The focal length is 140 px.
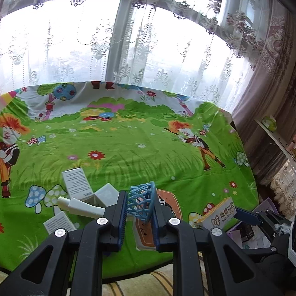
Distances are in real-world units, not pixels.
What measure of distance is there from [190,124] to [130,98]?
277 mm

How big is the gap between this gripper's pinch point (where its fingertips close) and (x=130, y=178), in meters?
0.17

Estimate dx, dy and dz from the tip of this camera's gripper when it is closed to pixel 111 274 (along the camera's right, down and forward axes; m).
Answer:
(-0.042, 0.152, 0.017)

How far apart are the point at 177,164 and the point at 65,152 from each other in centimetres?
28.9

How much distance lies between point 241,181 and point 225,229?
20.1 cm

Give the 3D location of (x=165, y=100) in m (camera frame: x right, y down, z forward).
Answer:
(0.087, -0.227, 0.642)

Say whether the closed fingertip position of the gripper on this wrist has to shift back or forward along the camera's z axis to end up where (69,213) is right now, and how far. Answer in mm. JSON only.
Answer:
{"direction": "forward", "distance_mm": 71}

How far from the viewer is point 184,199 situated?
289mm

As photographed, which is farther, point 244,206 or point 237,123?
point 237,123

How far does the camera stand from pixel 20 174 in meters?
0.21

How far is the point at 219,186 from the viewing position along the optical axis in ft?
1.14

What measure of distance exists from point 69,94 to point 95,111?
0.491 ft

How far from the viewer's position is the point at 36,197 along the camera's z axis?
195 mm

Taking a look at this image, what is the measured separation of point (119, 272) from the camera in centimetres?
15.1

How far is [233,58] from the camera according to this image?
664 mm

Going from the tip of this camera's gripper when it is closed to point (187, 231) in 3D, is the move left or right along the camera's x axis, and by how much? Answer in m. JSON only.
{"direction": "right", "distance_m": 0.033}

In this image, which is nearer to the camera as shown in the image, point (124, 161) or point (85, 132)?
point (124, 161)

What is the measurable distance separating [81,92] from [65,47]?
0.25 meters

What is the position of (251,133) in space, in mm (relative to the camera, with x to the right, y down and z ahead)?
(957, -152, 1041)

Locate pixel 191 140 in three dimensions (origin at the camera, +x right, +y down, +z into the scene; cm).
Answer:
(15.4, -2.6, 48.1)

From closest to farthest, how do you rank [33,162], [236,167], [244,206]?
[33,162] → [244,206] → [236,167]

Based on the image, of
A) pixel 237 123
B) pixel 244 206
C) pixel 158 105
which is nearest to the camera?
pixel 244 206

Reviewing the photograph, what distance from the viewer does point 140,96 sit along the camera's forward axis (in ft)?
1.94

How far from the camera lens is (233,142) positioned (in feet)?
1.51

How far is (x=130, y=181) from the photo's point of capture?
0.29m

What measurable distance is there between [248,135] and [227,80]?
569 mm

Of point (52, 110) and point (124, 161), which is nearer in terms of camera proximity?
point (124, 161)
